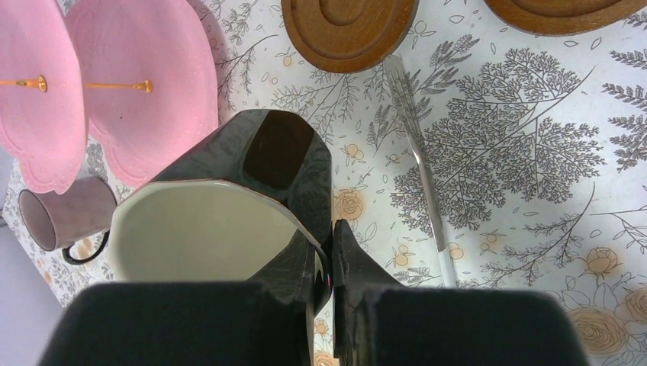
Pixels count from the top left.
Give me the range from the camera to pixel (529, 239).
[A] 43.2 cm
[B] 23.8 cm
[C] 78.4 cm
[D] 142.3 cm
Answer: B
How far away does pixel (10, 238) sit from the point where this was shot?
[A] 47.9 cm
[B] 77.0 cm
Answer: B
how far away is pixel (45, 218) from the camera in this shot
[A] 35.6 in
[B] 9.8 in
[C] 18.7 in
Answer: C
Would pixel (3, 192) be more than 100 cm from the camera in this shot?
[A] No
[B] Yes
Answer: A
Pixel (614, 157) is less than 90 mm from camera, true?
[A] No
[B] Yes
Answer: A
